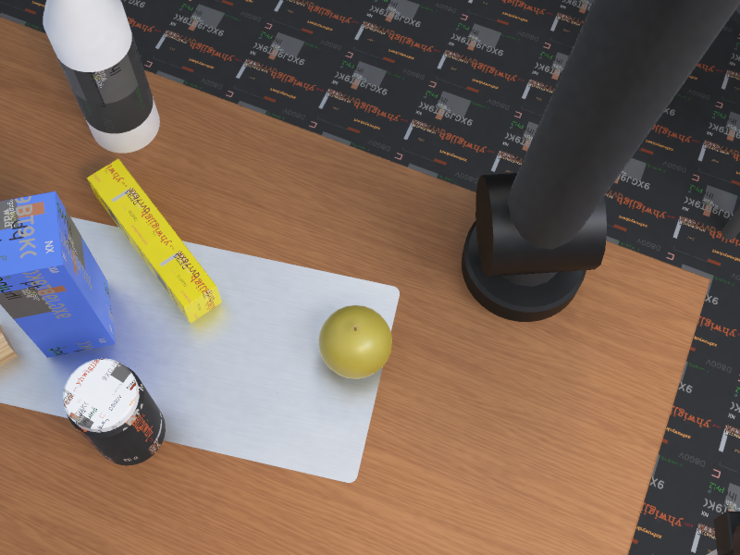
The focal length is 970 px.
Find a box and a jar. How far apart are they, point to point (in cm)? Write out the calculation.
Box: pixel (52, 277), depth ≈ 82.2 cm
Jar: pixel (114, 412), depth ≈ 81.9 cm
Difference in the image plane ≈ 12.5 cm
Depth difference = 82.2 − 81.9 = 0.3 cm
Total distance = √(difference in the image plane² + depth difference²) = √(12.5² + 0.3²) = 12.5 cm
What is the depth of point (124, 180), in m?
1.01
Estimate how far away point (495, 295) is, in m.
0.97
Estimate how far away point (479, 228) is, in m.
0.95
